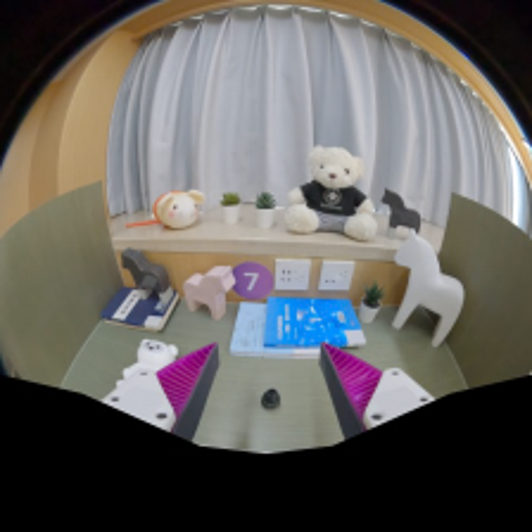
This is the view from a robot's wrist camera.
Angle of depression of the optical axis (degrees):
28
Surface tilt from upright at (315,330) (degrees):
89
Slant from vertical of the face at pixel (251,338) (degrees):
90
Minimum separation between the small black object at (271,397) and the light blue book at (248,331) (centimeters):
12.0
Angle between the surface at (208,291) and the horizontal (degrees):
88
